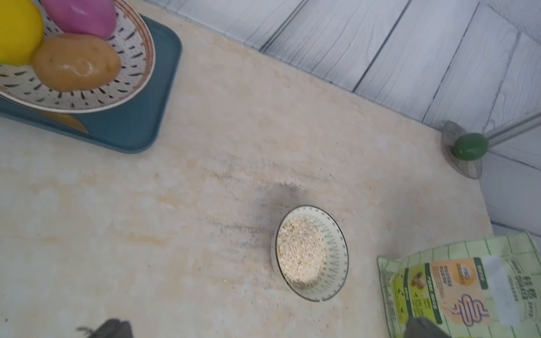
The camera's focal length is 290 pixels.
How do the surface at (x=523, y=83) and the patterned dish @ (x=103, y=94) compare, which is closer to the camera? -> patterned dish @ (x=103, y=94)
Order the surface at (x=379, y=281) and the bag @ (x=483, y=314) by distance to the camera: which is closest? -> bag @ (x=483, y=314)
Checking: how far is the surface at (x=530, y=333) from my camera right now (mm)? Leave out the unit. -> 337
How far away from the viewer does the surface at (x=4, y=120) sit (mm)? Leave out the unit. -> 308
